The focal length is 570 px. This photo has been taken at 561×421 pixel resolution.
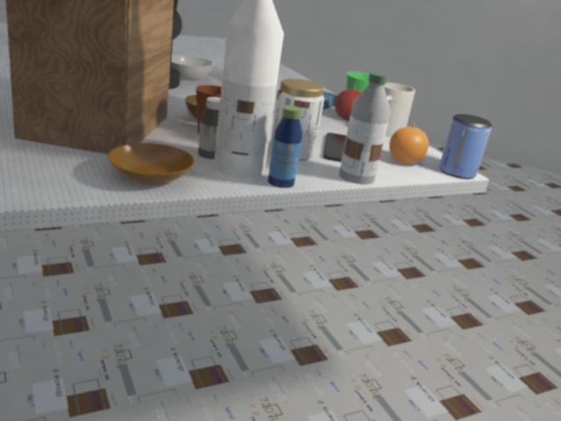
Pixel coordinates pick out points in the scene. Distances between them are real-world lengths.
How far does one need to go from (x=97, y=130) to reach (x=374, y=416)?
3.208 feet

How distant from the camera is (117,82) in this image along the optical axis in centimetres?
89.9

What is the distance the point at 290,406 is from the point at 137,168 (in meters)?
0.80

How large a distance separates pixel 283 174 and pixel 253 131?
85 mm

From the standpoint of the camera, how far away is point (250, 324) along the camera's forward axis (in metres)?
1.69

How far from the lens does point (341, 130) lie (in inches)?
50.15

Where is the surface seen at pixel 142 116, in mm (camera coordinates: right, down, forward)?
(-247, -168, 1010)

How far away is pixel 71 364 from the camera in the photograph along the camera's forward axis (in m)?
1.44

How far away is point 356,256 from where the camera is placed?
2.16 meters

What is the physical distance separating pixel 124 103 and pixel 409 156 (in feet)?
1.76

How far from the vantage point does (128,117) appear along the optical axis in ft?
3.07

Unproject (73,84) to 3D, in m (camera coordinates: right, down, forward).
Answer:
(-0.333, -0.202, 0.908)

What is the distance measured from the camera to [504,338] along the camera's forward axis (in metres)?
1.81

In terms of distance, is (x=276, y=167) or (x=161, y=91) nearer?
(x=276, y=167)

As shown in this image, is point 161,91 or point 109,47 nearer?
point 109,47

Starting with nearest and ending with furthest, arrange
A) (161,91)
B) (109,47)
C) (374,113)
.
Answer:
(109,47) → (374,113) → (161,91)

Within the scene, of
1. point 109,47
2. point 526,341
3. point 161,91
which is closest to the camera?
point 109,47

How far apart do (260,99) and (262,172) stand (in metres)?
0.13

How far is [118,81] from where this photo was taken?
89.8 cm

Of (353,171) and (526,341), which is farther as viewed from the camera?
(526,341)

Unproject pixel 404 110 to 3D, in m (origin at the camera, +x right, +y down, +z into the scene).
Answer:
(0.275, -0.223, 1.255)

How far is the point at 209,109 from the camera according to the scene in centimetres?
97.1

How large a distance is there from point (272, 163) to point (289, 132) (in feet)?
0.20
